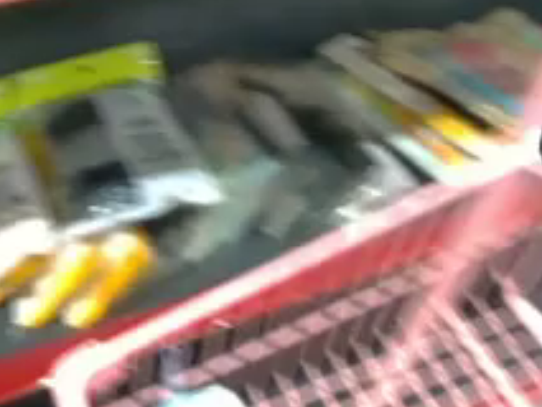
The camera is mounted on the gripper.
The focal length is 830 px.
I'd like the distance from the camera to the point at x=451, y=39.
1.004 metres.

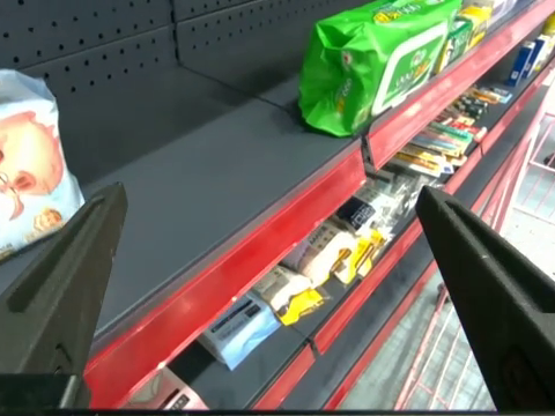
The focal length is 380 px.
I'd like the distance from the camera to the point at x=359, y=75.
0.359 metres.

